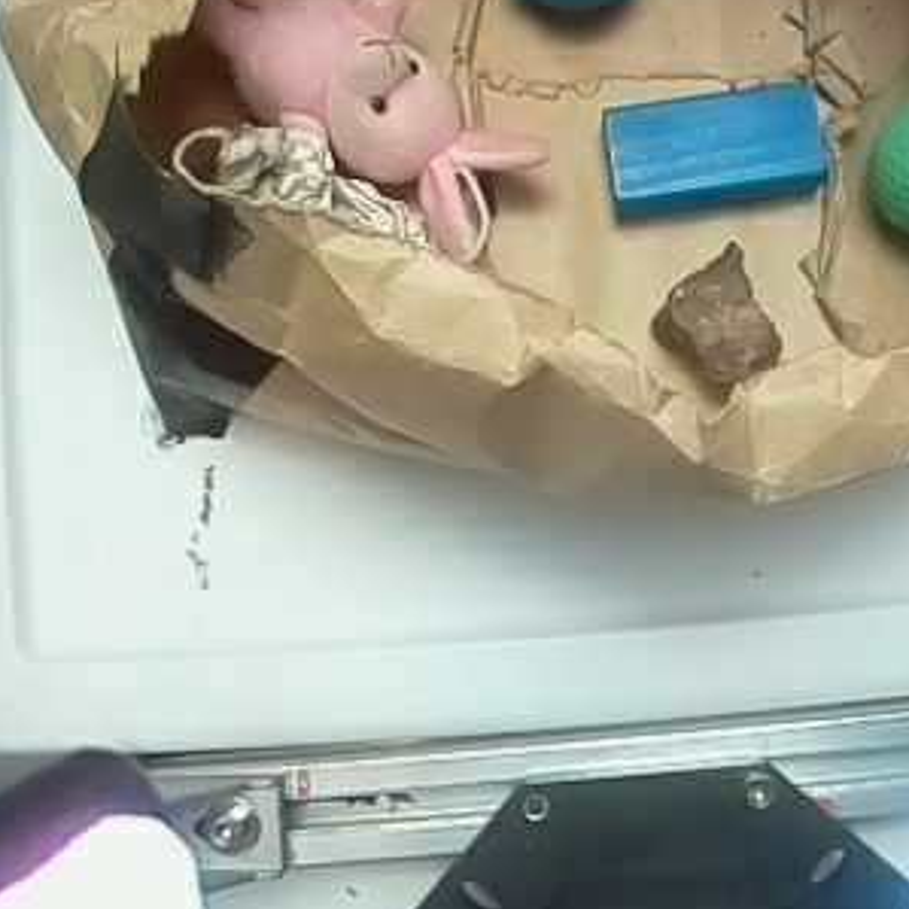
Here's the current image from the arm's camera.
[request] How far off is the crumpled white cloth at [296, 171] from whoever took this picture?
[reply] 25.7 cm
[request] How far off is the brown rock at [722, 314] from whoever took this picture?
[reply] 27.0 cm
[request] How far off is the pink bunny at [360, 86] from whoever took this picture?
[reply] 26.1 cm
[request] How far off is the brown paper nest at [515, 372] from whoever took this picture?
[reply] 18.9 cm
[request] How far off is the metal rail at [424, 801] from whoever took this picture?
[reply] 28.5 cm
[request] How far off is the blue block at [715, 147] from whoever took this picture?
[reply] 28.5 cm
